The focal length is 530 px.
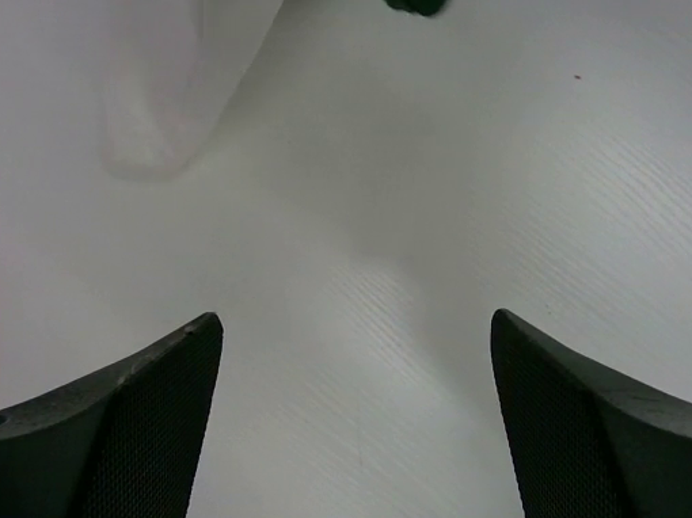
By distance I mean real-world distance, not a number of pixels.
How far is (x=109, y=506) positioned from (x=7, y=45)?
398 millimetres

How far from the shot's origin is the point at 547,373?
0.103 m

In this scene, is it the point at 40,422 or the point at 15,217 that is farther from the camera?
the point at 15,217

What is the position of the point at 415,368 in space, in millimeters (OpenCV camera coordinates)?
(47, 73, 354)

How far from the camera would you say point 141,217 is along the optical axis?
14.64 inches

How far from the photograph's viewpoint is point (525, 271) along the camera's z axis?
1.108 ft

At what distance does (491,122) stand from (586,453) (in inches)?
10.90

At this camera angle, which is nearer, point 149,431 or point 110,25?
point 149,431

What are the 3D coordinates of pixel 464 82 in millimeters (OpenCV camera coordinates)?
(75, -111, 331)

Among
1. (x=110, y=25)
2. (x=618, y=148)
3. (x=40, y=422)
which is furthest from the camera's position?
(x=110, y=25)

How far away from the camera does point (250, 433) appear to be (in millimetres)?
377

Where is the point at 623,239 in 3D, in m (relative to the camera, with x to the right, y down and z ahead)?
(0.173, -0.012, 0.327)

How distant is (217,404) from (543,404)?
1.018ft

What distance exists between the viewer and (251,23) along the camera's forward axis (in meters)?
0.347

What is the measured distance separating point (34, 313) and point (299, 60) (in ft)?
0.869

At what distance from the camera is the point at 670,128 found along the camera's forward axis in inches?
12.44

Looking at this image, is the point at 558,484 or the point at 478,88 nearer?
the point at 558,484

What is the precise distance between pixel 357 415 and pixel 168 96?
0.252m

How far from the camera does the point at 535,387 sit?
0.364ft

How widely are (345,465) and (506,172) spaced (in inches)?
8.88

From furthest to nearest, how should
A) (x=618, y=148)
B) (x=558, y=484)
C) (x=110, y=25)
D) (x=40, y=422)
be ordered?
(x=110, y=25), (x=618, y=148), (x=558, y=484), (x=40, y=422)

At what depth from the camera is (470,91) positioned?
33.1cm

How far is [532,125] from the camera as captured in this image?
32.8cm
